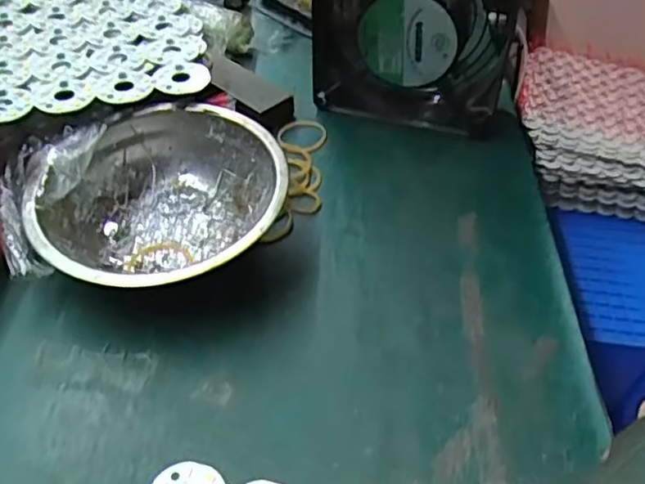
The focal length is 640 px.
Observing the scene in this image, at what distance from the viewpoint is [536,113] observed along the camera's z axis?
3.372ft

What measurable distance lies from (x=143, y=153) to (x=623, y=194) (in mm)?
878

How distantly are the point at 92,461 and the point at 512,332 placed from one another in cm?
19.6

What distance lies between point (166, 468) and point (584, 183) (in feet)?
3.011

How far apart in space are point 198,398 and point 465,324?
13.1 cm

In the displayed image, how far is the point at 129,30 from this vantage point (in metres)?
0.385

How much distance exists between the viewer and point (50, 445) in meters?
0.263

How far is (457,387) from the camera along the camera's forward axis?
0.287 meters

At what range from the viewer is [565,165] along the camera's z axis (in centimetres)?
99.8

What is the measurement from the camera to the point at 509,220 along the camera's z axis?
1.178ft

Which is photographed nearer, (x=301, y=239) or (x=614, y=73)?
(x=301, y=239)

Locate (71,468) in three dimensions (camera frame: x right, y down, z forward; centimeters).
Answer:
(-10.1, 9.1, 25.6)

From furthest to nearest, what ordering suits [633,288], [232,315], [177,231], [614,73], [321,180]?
[614,73], [633,288], [321,180], [177,231], [232,315]

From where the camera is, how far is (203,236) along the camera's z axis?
34.6cm

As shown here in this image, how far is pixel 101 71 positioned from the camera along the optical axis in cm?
35.4

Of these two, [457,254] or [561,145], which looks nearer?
[457,254]

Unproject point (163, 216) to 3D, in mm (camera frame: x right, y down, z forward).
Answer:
(-88, -14, 352)

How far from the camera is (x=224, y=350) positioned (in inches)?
11.69

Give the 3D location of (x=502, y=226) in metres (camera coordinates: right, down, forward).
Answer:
(0.101, -0.009, 0.358)

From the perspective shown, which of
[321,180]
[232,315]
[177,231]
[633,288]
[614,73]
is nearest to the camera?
[232,315]

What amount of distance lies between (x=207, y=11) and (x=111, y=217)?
0.206m

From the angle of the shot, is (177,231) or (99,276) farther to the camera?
(177,231)

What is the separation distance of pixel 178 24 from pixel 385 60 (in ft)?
0.425
